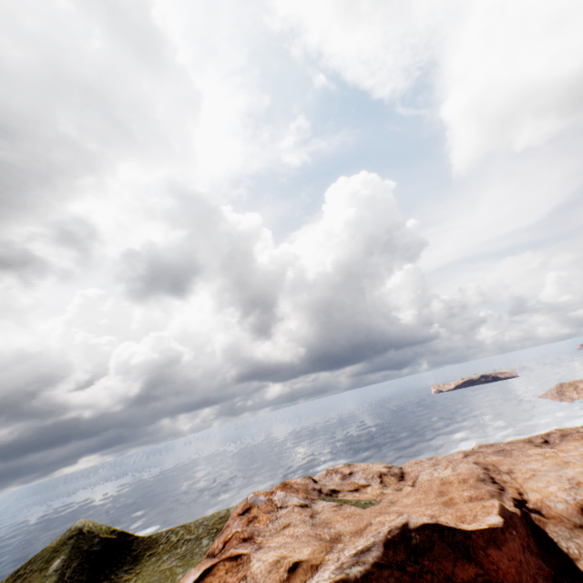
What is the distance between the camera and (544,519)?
2431cm

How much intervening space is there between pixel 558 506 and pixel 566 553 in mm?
6799

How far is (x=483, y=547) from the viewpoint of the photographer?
1585cm

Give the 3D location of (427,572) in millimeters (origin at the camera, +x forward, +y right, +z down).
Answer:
(14367, 6712, 13851)

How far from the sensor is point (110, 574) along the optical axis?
22.2m

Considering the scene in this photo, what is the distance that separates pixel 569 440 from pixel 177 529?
57184 mm

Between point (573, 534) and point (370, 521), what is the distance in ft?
55.4

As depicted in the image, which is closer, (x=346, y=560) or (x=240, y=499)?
(x=346, y=560)

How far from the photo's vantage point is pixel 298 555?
15.5 m

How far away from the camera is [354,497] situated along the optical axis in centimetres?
3138

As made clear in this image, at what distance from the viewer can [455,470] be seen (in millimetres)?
35594

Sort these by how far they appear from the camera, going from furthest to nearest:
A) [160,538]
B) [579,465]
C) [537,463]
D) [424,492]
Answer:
[537,463]
[579,465]
[424,492]
[160,538]

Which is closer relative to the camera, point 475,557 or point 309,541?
point 475,557

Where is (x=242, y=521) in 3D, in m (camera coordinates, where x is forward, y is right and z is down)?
(23.89, -3.99, 18.85)

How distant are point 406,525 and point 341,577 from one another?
4.68 metres

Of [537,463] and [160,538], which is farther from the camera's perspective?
[537,463]

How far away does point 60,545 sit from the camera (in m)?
23.7

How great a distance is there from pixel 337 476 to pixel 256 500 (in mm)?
15724

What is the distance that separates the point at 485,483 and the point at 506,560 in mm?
16655

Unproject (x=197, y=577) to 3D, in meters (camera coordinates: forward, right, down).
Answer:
(15.59, -5.04, 15.33)

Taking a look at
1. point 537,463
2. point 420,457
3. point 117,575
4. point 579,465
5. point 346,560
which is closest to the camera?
point 346,560

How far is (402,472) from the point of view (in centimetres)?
3972

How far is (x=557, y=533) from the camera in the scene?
23.0 meters
